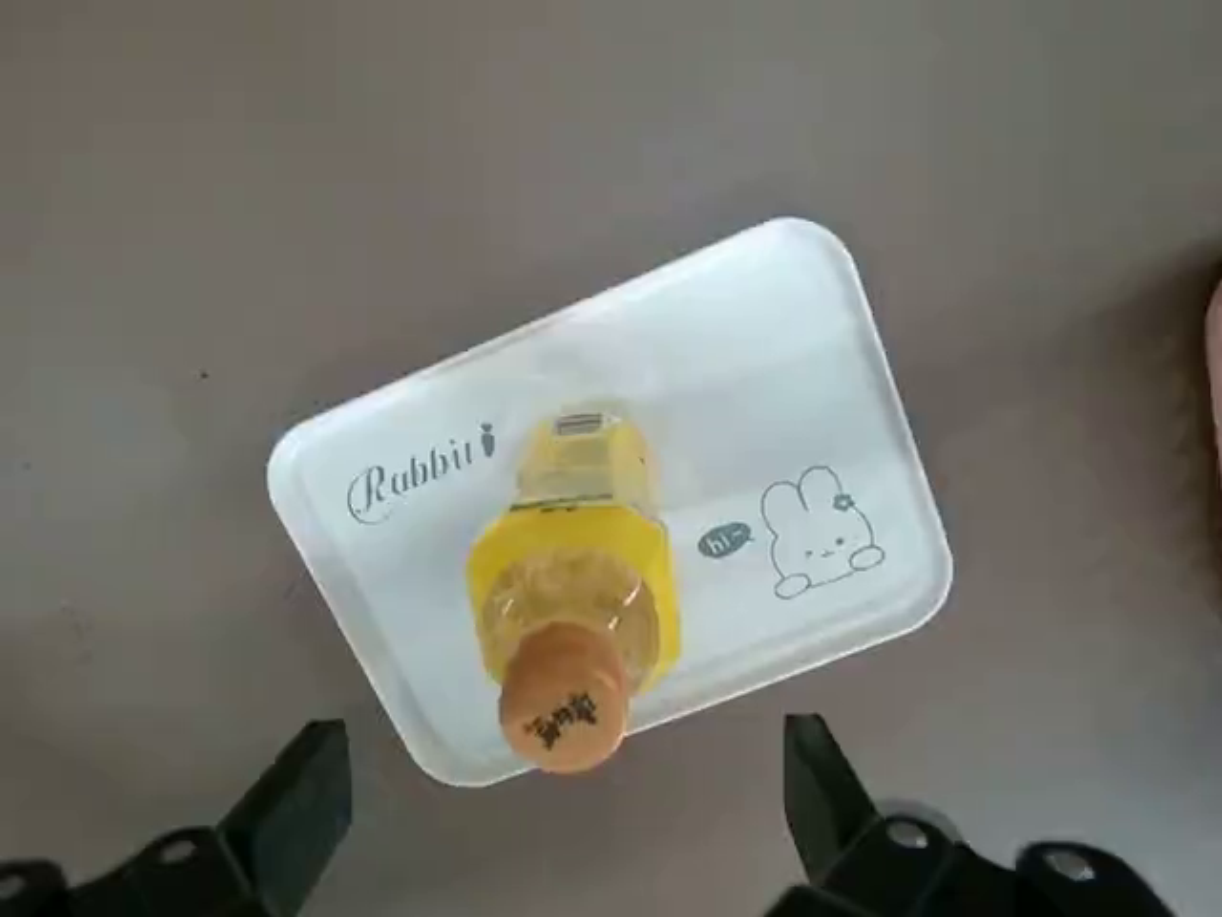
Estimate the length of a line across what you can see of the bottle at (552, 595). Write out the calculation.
Actual size ≈ 5.6 cm
Opposite edges: (474, 609), (672, 575)
Apparent size = sqrt((672 - 474)^2 + (609 - 575)^2) = 201 px
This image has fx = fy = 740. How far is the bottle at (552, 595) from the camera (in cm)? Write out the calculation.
Distance from the camera = focal length * actual size / apparent size = 740 * 5.6 / 201 = 20.6 cm
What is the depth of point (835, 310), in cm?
35.4
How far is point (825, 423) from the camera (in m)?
0.368
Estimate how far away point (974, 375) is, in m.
0.363
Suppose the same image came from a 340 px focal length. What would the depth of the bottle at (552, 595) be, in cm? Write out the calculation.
Distance from the camera = focal length * actual size / apparent size = 340 * 5.6 / 201 = 9.5 cm
